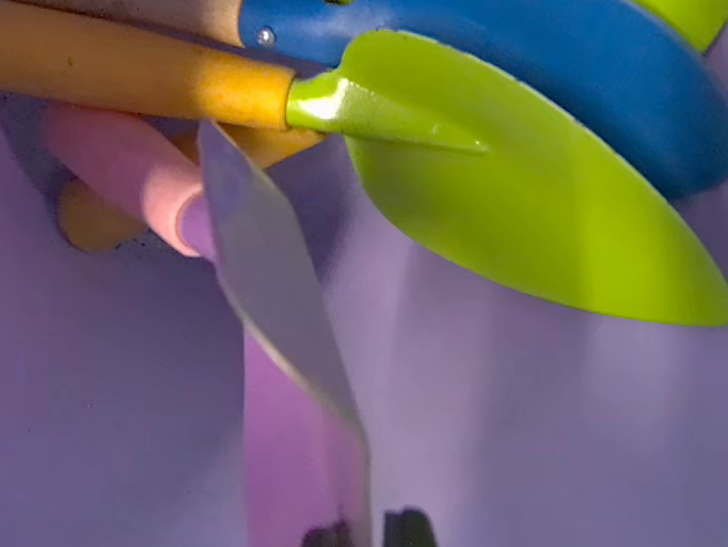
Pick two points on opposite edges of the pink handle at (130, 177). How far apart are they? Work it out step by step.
Physical span ≈ 2.1 cm
Endpoints: (111, 203), (163, 135)
Span in the image = √((163 − 111)² + (203 − 135)²) = 86 px
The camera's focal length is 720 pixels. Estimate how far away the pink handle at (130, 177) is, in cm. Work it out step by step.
Depth = focal length × physical span ÷ span in the image = 720 × 2.1 ÷ 86 = 17.6 cm
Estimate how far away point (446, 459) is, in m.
0.204
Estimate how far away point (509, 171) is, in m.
0.165
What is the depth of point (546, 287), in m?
0.170
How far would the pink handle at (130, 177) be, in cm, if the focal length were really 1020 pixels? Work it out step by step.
Depth = focal length × physical span ÷ span in the image = 1020 × 2.1 ÷ 86 = 24.9 cm
